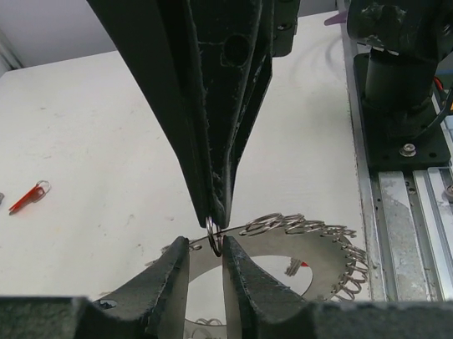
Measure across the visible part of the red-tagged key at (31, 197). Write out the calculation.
Actual size ≈ 6.0 cm
Edge pixels: (13, 214), (48, 182)
Size in the image = √((48 - 13)² + (214 - 182)²) = 47 px
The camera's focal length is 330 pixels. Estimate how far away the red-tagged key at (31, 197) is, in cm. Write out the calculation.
Depth = focal length × actual size / size in the image = 330 × 6.0 / 47 = 42.1 cm
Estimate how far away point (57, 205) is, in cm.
40.9
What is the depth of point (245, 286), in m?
0.09
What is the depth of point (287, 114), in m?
0.40
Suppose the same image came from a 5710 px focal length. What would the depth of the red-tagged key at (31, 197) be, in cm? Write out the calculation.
Depth = focal length × actual size / size in the image = 5710 × 6.0 / 47 = 728.9 cm
